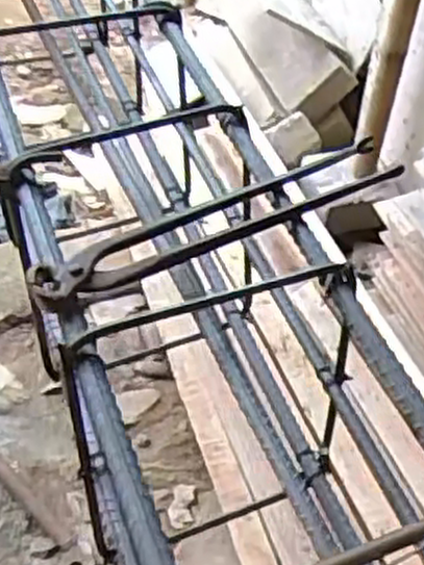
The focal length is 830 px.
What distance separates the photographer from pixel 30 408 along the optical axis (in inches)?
66.53

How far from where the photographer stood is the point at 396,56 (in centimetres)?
181.9

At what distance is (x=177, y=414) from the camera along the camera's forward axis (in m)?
1.665

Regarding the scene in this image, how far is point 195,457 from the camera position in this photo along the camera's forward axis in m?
1.609

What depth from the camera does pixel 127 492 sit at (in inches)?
15.49

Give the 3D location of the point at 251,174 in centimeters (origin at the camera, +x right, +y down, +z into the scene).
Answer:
(2.7, -7.3, 54.8)

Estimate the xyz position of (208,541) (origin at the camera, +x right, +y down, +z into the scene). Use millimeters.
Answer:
(-1, 459, 1513)

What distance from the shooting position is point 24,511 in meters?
1.523

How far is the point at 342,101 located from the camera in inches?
87.55

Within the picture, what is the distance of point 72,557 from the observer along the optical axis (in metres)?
1.476

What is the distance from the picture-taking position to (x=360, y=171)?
2015mm
